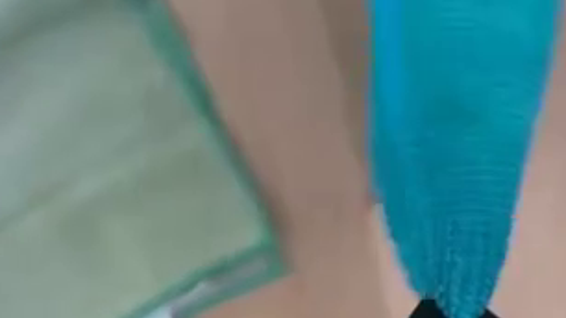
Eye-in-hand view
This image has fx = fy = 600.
Which is the more faraway one, the spot at pixel (361, 213) or the spot at pixel (426, 134)? the spot at pixel (361, 213)
Is distance camera to the spot at pixel (209, 128) smaller than 700mm? yep
Quick check: how far is the spot at pixel (426, 134) from the spot at pixel (143, 256)? (Unit: millimeters) 281mm
